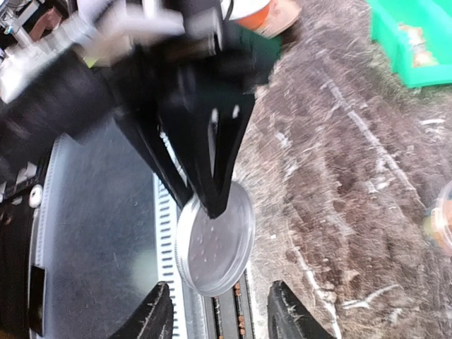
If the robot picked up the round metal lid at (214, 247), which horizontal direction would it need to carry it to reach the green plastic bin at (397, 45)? right
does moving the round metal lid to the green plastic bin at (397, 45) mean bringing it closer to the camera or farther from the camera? farther
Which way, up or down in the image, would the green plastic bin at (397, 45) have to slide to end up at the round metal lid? down
